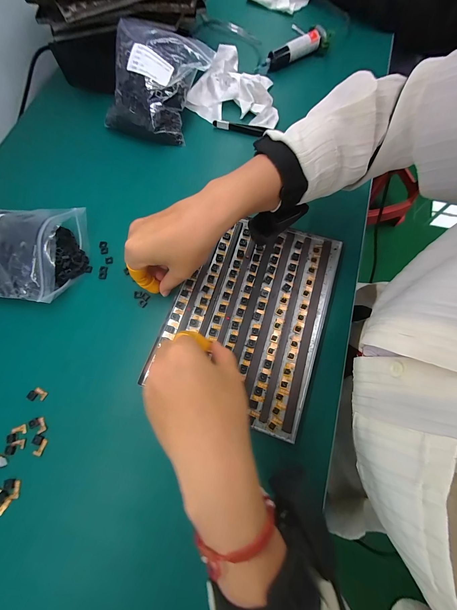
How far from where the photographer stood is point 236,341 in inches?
11.48

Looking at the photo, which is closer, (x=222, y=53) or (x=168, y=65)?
(x=168, y=65)

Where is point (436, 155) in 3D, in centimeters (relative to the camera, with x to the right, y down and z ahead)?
(17.5, -12.6, 20.8)

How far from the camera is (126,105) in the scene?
366 mm

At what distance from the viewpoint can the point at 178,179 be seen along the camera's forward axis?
42.7 centimetres

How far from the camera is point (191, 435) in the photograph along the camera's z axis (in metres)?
0.165

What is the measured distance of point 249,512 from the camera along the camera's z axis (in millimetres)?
149

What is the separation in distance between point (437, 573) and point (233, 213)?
269 mm

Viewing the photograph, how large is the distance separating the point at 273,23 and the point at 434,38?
1.214ft

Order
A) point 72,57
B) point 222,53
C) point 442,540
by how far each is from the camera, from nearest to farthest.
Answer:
1. point 442,540
2. point 72,57
3. point 222,53

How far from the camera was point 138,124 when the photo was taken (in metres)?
0.376

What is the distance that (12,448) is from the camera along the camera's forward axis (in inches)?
10.42

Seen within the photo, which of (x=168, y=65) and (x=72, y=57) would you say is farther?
(x=72, y=57)

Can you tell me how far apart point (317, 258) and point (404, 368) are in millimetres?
172

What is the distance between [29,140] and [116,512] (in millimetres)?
581

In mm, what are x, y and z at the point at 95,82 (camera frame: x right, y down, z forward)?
(-234, -391, 436)

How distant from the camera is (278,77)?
42.6 cm

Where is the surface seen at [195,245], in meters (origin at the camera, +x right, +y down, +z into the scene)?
(-0.031, -0.057, 0.235)

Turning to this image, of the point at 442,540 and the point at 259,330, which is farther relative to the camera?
the point at 259,330

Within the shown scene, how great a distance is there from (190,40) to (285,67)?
17.1 cm

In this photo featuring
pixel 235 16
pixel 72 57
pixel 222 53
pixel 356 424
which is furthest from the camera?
pixel 235 16

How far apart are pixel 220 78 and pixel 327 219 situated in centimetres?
31.4

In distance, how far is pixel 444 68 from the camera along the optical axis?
194mm
